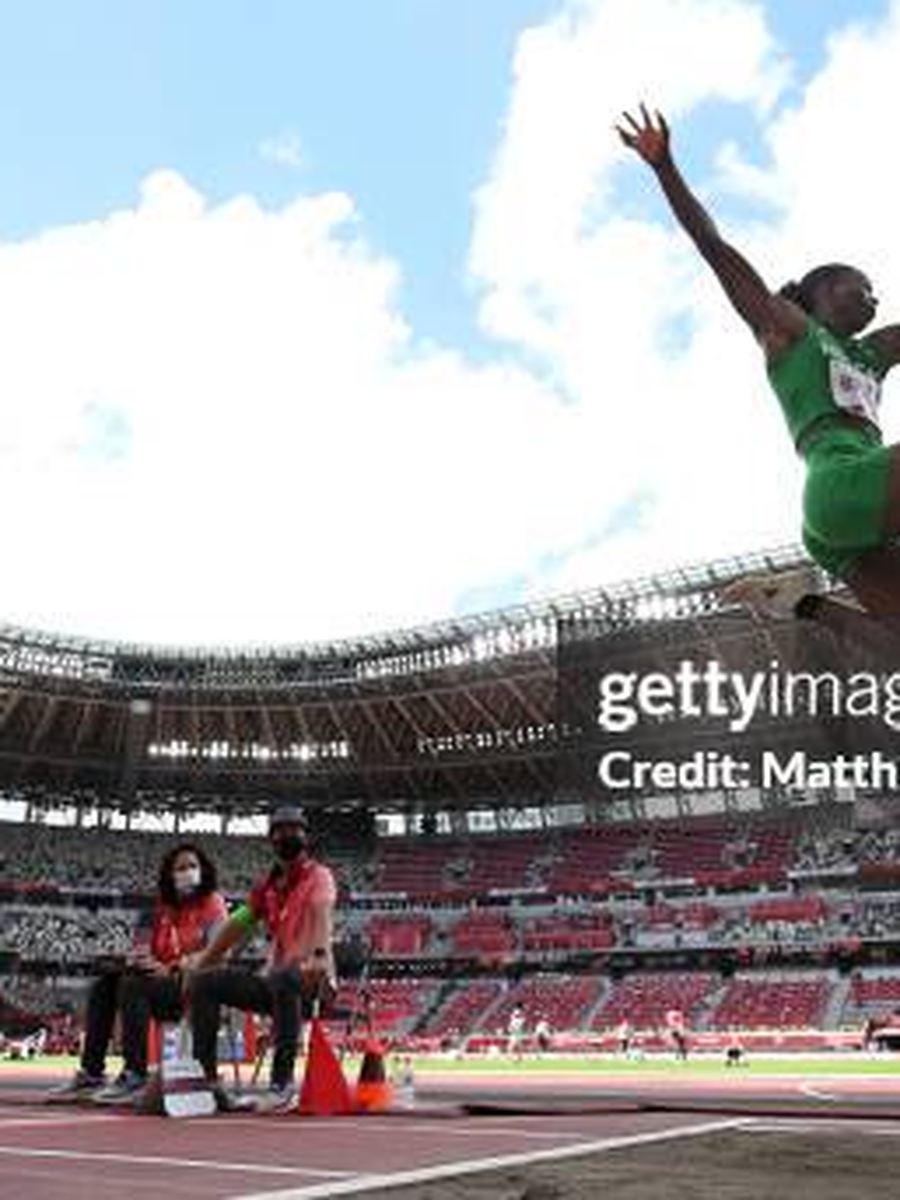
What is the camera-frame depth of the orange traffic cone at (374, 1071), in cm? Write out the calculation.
Edges: (374, 1039), (374, 1113)
True span parallel to the image plane ~ 39.9 cm
Span in the image = 1113 - 1039 = 74 px
Focal length ~ 1140 px
Distance from the camera = focal length * true span / span in the image = 1140 * 39.9 / 74 = 614.7 cm
